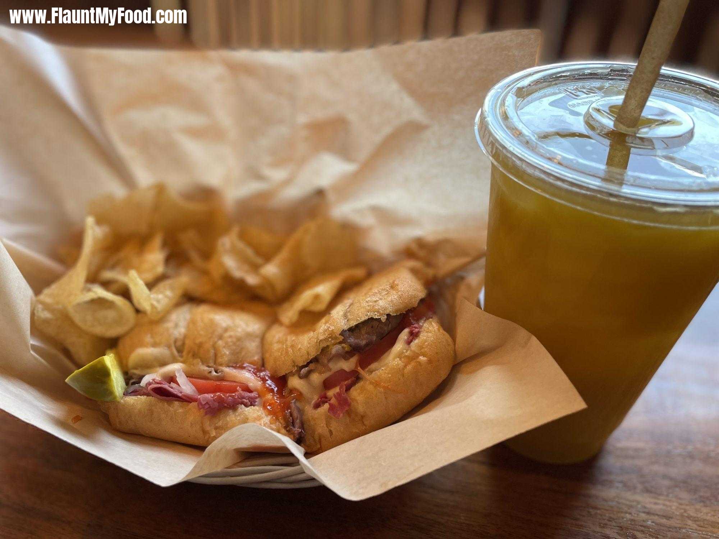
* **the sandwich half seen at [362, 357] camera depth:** 15 in
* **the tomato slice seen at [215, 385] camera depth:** 15 in
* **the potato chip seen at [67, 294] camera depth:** 17 in
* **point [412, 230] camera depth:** 18 in
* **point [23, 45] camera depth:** 18 in
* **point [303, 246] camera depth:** 19 in
